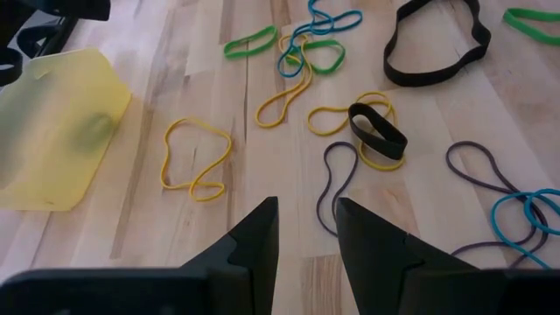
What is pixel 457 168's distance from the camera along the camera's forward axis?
0.21 m

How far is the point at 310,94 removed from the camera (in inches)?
11.27

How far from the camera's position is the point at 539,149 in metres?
0.20

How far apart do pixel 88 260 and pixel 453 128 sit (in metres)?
0.34

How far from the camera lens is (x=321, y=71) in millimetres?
295

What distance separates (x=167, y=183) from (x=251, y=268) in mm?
246

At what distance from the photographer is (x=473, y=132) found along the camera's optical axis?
220 mm

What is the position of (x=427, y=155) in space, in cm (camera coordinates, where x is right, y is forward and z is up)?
(11.3, 22.1, 0.4)

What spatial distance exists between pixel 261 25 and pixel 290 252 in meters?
0.29

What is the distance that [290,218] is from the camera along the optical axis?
8.92 inches

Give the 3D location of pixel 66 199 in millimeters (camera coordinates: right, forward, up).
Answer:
(-220, 286, -40)

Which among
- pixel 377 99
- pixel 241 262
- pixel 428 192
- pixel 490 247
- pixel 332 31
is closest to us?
pixel 241 262

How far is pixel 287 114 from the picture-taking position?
28.2 centimetres

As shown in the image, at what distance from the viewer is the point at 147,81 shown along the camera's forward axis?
377 millimetres

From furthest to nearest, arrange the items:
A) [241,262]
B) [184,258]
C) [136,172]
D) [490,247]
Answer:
1. [136,172]
2. [184,258]
3. [490,247]
4. [241,262]

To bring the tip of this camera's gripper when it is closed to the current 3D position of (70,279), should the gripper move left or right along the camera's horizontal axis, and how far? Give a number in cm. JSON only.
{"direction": "left", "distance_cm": 3.6}

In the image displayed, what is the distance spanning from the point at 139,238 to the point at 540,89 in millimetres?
359

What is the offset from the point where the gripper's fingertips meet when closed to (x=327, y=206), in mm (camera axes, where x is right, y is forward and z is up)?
(25, 114, -17)

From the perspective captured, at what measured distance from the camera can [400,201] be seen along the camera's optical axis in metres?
0.21

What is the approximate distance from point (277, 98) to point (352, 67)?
8.2cm

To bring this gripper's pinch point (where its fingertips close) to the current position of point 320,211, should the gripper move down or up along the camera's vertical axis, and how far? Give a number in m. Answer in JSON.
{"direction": "down", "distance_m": 0.021}

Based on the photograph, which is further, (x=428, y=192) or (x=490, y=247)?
(x=428, y=192)

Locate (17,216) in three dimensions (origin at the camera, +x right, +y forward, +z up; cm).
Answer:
(-29.8, 31.6, -6.3)

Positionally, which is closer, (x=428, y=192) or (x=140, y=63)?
(x=428, y=192)

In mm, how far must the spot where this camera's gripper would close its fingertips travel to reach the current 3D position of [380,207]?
121

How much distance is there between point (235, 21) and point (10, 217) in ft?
1.19

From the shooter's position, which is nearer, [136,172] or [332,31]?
[136,172]
